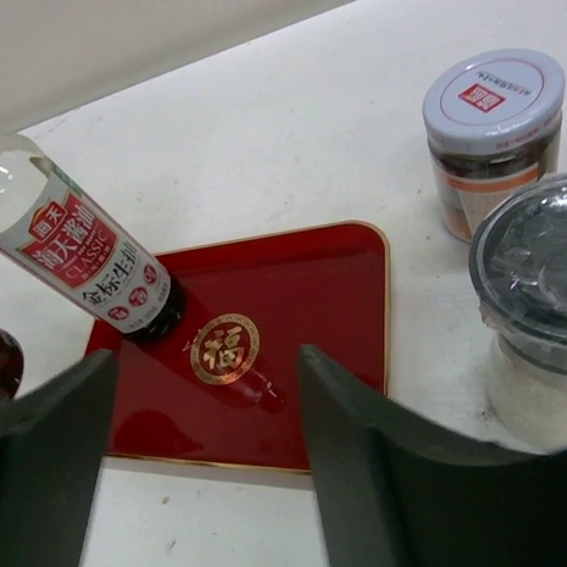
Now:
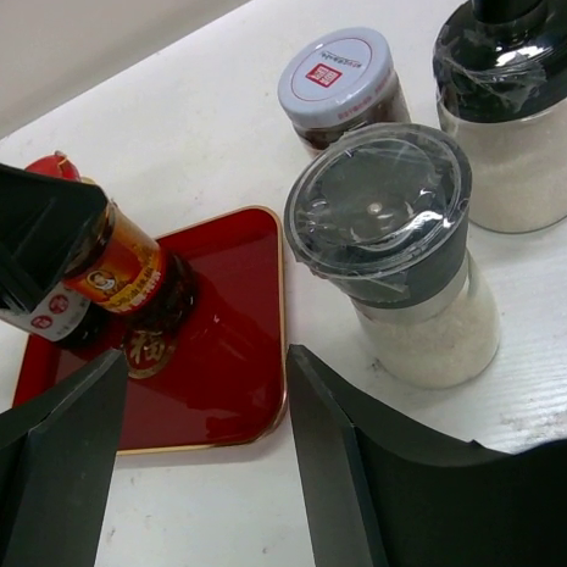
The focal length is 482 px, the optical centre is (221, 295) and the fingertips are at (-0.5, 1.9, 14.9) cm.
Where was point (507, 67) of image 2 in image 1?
out of view
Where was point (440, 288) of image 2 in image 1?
out of view
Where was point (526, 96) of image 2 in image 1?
out of view
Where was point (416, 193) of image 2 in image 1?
out of view
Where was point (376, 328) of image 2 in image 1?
[512, 380]
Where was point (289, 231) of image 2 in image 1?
[477, 275]
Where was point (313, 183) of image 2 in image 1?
[512, 228]
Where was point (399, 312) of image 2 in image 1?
[560, 377]
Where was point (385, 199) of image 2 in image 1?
out of view
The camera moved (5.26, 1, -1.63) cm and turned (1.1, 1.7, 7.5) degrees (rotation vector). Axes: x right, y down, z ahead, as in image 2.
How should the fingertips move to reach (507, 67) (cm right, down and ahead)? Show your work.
Same point in image 1: out of view, so can't triangulate
Depth ≈ 18.0 cm
Right of the camera ≈ 10.9 cm
Down from the camera ≈ -8.7 cm
Offset = (right, down, depth) − fingertips = (10.9, -8.7, 18.0) − (-0.5, 1.9, 14.9) = (11.4, -10.6, 3.1) cm
If I closed now, would that point be between the fingertips? no
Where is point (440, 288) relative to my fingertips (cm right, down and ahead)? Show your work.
Same point in image 1: out of view, so can't triangulate
Depth ≈ 16.7 cm
Right of the camera = (x − centre x) × depth / focal length = (440 − 221) × 16.7 / 482 = 7.6 cm
Down from the camera = (y − centre y) × depth / focal length = (288 − 295) × 16.7 / 482 = -0.2 cm
Offset = (right, down, depth) − fingertips = (7.6, -0.2, 16.7) − (-0.5, 1.9, 14.9) = (8.1, -2.1, 1.8) cm
If I closed now, would that point be between the fingertips? no
